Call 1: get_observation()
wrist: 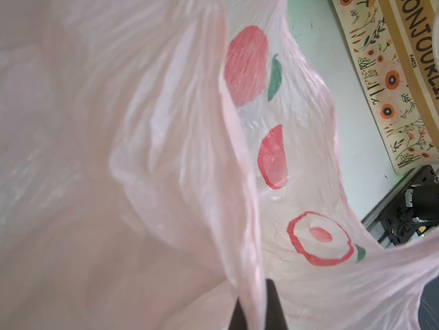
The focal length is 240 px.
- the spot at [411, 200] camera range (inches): 15.8
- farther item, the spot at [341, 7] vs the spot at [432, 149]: spot at [341, 7]
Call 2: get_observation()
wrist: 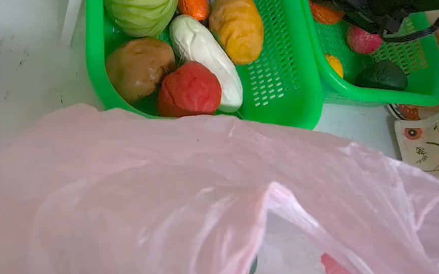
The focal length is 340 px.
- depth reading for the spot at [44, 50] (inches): 13.6
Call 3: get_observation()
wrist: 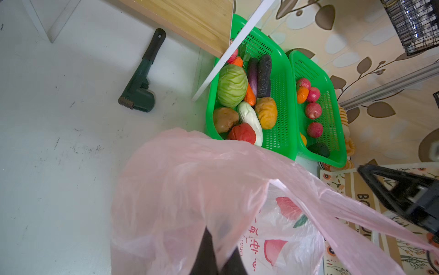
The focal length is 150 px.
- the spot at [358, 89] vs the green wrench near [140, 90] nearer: green wrench near [140, 90]
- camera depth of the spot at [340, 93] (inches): 29.3
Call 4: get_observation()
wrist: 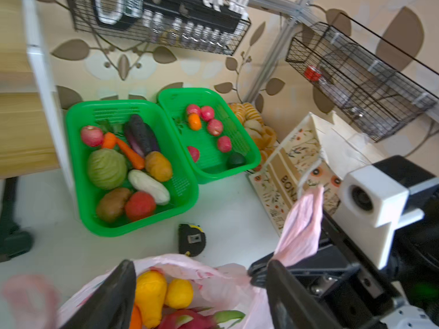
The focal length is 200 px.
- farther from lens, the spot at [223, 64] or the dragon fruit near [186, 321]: spot at [223, 64]
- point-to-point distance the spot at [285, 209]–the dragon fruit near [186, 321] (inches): 15.8
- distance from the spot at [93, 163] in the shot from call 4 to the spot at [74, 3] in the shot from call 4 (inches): 11.0
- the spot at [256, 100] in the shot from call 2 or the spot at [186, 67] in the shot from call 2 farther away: spot at [256, 100] in the shot from call 2
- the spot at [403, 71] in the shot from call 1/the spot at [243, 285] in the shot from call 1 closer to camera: spot at [243, 285] in the shot from call 1
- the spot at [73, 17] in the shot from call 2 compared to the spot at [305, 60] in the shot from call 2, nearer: spot at [73, 17] in the shot from call 2
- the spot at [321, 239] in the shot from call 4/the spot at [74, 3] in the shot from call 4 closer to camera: spot at [321, 239] in the shot from call 4
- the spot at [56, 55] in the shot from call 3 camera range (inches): 11.1
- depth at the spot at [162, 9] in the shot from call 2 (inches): 13.7
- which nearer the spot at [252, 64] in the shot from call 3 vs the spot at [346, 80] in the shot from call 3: spot at [252, 64] in the shot from call 3
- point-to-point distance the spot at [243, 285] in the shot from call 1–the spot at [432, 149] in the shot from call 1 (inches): 18.8
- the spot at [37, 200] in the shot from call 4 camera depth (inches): 16.4
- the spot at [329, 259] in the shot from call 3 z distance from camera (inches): 18.9
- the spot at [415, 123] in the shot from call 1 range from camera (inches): 14.9
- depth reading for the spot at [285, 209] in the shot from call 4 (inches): 24.3
